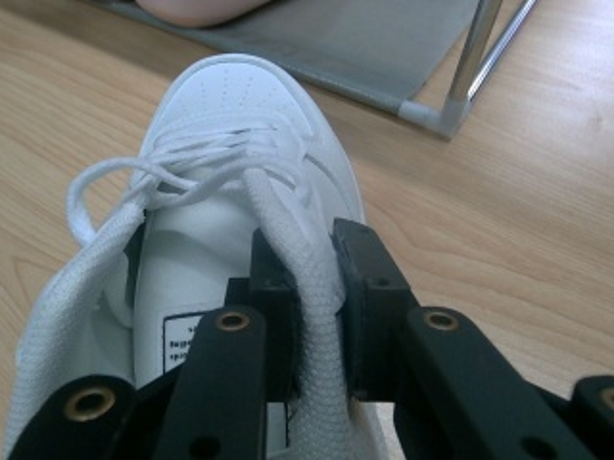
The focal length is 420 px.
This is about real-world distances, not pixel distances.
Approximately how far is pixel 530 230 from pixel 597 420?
0.18 meters

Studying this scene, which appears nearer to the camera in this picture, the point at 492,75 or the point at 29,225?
the point at 29,225

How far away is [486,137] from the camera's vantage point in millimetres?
254

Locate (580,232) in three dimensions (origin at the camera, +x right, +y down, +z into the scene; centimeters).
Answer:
(13.6, 0.2, 21.8)

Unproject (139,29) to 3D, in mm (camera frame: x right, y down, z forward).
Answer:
(-138, -165, 331)

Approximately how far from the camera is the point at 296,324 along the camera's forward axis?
0.08 m

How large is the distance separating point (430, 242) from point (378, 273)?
139 mm

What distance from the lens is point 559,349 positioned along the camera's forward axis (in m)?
0.19

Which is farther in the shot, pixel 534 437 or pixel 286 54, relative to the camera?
pixel 286 54

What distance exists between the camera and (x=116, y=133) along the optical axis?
26.5cm

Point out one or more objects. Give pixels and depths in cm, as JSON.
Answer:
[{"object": "rack leg", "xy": [471, 66], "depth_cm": 21.4}]

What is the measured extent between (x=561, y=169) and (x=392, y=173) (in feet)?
0.30

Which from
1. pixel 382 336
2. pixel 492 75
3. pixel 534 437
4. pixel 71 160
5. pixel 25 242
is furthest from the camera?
pixel 492 75

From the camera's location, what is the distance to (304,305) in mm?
84

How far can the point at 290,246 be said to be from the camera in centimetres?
9.0

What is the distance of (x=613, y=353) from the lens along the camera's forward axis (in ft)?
0.61

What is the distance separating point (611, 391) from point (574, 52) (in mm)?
306

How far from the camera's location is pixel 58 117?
27.5 centimetres
